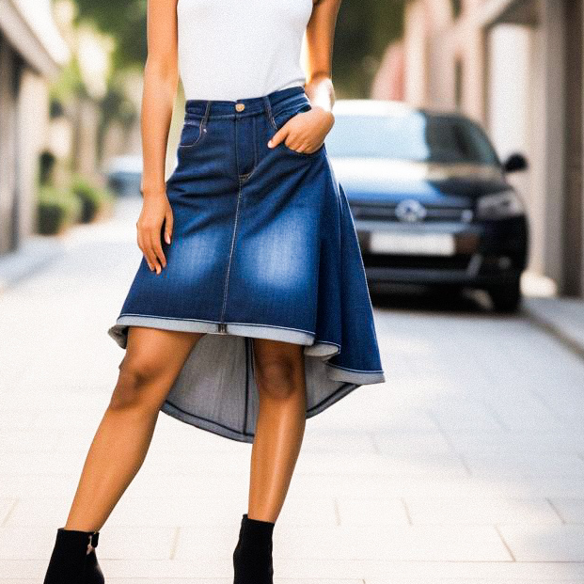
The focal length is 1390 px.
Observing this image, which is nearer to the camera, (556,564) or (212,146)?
(212,146)

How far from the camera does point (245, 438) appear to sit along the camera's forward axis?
11.6 feet

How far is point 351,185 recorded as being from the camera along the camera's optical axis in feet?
36.6

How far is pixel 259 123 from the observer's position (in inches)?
127

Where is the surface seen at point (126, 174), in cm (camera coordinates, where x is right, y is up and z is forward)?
(-633, 449, 5302)

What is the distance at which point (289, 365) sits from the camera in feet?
11.0

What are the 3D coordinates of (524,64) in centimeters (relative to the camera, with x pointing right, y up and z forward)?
(315, 309, 1883)

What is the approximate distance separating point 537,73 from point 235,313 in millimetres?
13966

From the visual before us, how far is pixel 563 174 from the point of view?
1448 cm

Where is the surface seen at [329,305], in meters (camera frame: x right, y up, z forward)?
(0.09, -0.03, 3.32)

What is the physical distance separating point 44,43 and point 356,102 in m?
9.41

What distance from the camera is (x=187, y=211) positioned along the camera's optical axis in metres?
3.25

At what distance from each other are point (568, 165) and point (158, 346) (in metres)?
11.8

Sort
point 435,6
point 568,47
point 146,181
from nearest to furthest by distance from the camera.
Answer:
point 146,181 < point 568,47 < point 435,6

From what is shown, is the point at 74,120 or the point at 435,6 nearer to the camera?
the point at 435,6

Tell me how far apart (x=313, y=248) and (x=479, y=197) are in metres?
7.99

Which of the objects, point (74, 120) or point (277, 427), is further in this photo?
point (74, 120)

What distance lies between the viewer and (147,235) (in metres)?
3.21

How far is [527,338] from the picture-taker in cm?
990

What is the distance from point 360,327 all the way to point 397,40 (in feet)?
71.8

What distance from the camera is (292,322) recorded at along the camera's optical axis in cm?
320

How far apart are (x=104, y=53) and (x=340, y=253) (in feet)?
144

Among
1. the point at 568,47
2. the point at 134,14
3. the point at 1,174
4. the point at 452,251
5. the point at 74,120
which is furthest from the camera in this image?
the point at 74,120
